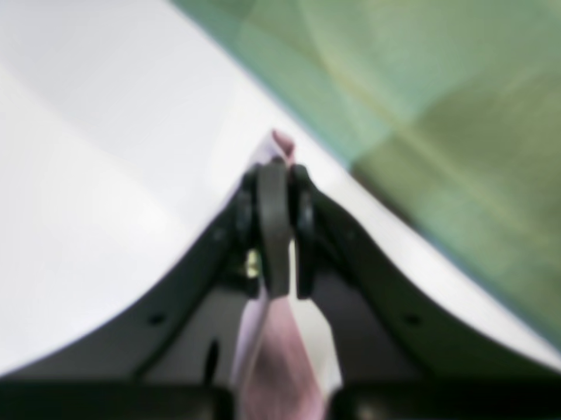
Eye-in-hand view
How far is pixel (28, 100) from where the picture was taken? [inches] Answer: around 11.0 in
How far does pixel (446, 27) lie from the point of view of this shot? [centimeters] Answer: around 20.2 cm
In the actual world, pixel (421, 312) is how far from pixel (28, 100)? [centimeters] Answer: around 34.8 cm
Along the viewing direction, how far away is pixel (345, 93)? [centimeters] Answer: around 21.2 cm
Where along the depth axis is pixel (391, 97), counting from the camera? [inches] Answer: around 8.1 in
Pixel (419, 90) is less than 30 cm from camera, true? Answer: yes
